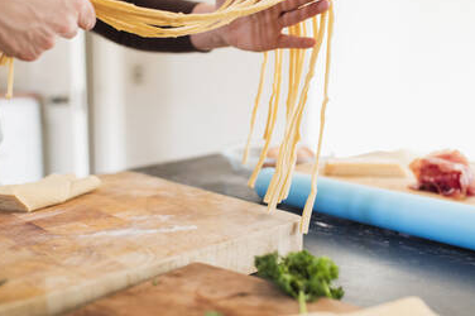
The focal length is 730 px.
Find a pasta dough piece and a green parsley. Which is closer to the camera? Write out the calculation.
Pasta dough piece: pixel (39, 192), depth ≈ 94.4 cm
Green parsley: pixel (301, 274), depth ≈ 72.0 cm
Compare the depths: 72.0 < 94.4
Closer: green parsley
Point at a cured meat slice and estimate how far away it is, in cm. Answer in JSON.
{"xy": [446, 175], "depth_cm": 101.7}
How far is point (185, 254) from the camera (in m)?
0.783
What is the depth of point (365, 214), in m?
0.975
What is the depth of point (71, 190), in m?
0.986
